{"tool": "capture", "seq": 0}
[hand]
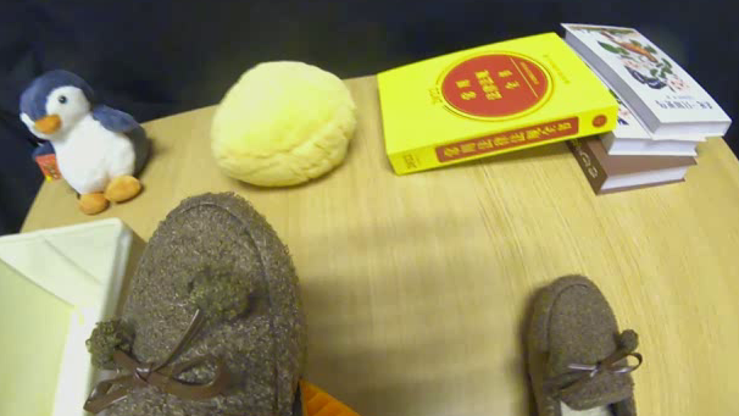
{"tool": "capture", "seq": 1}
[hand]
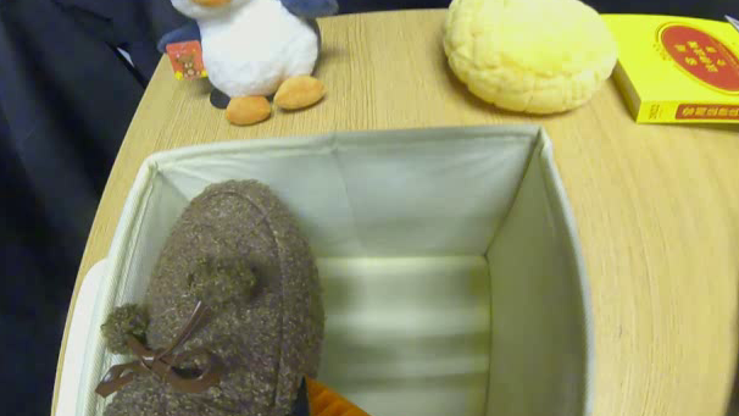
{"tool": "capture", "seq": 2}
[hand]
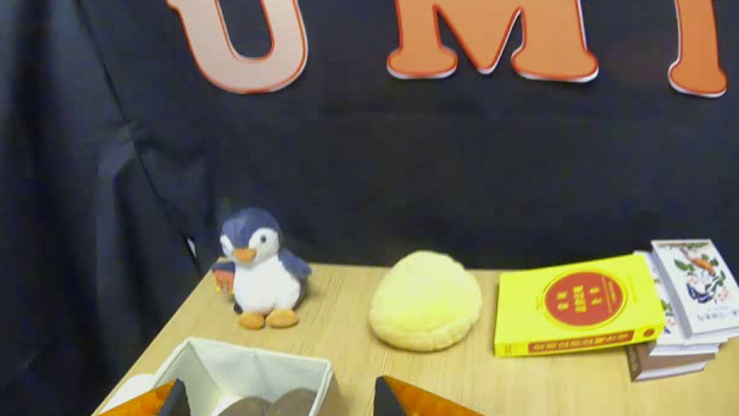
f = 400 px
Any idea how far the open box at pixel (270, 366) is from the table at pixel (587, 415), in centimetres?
It's about 44.7 centimeters.
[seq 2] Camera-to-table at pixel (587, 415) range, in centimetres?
Approximately 42.7 centimeters.
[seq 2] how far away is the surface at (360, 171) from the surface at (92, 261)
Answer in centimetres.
That's roughly 72.7 centimeters.
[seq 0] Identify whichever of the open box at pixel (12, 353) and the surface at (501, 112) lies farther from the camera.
The surface at (501, 112) is the farther one.
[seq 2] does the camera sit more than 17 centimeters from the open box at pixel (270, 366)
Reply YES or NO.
YES
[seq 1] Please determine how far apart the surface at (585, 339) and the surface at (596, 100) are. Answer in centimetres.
36.4 centimeters or so.
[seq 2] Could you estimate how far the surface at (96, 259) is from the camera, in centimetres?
About 84.7 centimeters from the camera.
